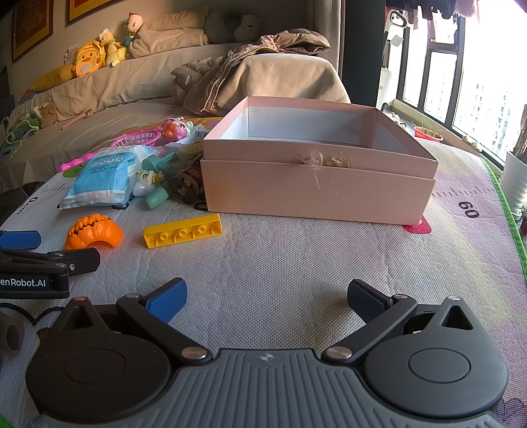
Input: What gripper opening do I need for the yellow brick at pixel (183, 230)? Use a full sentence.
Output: To fit around the yellow brick at pixel (183, 230), the fingers should spread 1.7 centimeters.
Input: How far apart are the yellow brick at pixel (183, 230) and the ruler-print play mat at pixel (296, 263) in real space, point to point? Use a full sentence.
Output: The straight-line distance between the yellow brick at pixel (183, 230) and the ruler-print play mat at pixel (296, 263) is 8.9 centimeters.
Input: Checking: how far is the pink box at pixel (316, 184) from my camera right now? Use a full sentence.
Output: The pink box at pixel (316, 184) is at a depth of 18.7 centimeters.
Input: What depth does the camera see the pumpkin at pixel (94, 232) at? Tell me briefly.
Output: The depth of the pumpkin at pixel (94, 232) is 16.1 centimeters.
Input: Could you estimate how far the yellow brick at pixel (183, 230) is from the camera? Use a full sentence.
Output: The yellow brick at pixel (183, 230) is at a depth of 18.2 centimeters.
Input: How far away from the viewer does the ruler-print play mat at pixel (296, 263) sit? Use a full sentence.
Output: Looking through the camera, the ruler-print play mat at pixel (296, 263) is about 17.1 centimeters away.
